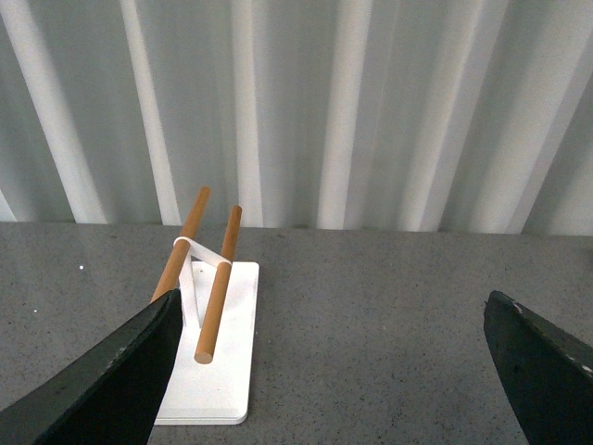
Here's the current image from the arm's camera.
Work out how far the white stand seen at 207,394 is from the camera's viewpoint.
37.8 centimeters
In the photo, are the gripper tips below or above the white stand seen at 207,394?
above
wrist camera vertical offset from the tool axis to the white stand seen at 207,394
26.7 centimeters down
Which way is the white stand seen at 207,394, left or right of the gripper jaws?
left
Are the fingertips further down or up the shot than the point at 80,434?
up
